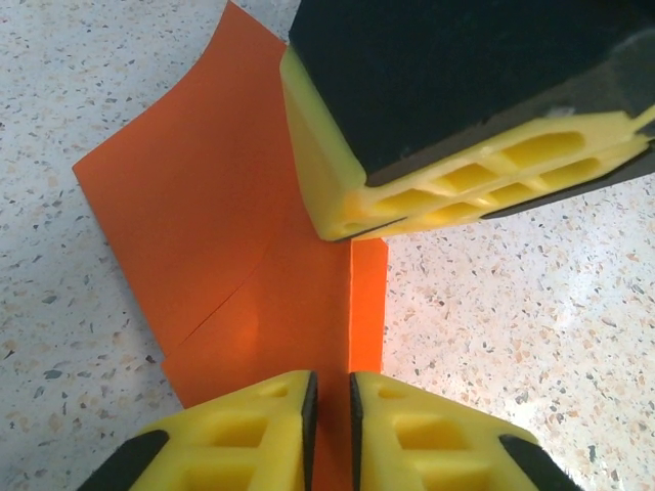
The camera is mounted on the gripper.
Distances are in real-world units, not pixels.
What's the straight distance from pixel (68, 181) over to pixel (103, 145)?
2.1cm
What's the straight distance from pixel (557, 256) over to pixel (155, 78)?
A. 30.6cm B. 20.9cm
B.
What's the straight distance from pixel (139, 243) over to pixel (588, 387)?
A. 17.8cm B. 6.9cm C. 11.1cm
A.
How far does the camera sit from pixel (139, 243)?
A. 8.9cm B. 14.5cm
B.
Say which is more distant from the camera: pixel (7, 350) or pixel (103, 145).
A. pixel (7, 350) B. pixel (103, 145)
B.
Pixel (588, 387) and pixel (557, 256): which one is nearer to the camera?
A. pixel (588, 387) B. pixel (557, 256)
A.
